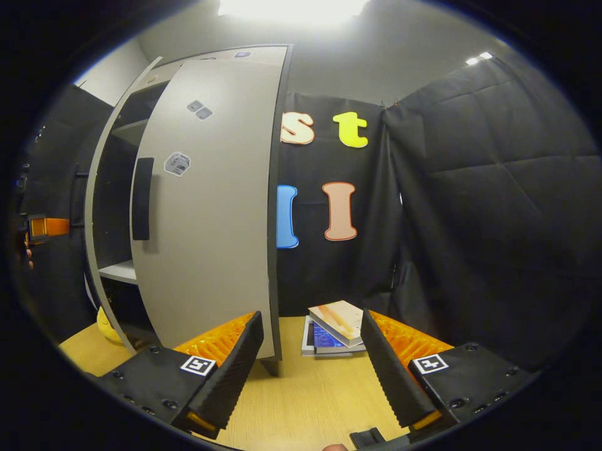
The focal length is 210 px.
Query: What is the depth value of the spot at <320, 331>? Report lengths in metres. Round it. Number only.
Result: 0.62
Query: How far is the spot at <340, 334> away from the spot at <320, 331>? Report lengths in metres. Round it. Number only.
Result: 0.09
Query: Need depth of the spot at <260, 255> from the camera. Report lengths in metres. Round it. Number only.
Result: 0.33
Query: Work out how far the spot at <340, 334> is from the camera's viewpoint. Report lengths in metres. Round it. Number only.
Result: 0.55
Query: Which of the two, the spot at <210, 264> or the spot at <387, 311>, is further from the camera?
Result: spot at <387, 311>
